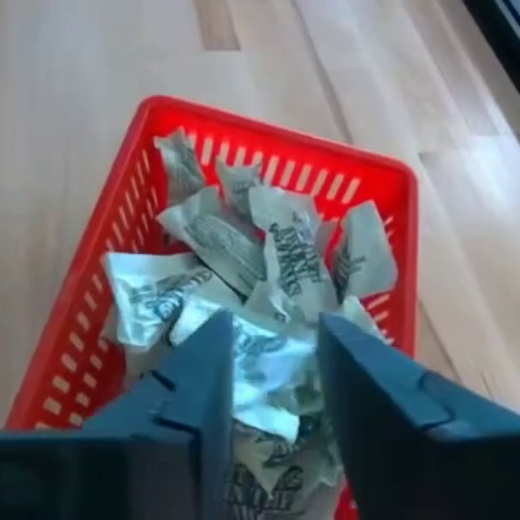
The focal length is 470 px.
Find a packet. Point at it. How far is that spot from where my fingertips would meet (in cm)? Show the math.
Where the fingertips would meet: at (288, 338), depth ≈ 10.9 cm
Packet: at (197, 221), depth ≈ 18.3 cm
Forward = object depth - fingertip depth = 18.3 - 10.9 = 7.4 cm
Right of the fingertips ≈ -2.8 cm
Down from the fingertips ≈ -3.3 cm
Straight-line distance = √(forward² + right² + down²) = √(7.4² + (-2.8)² + (-3.3)²) = 8.6 cm
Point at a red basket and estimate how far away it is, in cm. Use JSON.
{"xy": [72, 382], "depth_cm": 14.8}
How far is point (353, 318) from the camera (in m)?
0.15
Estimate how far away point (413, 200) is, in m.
0.18
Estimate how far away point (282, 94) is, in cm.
27.4
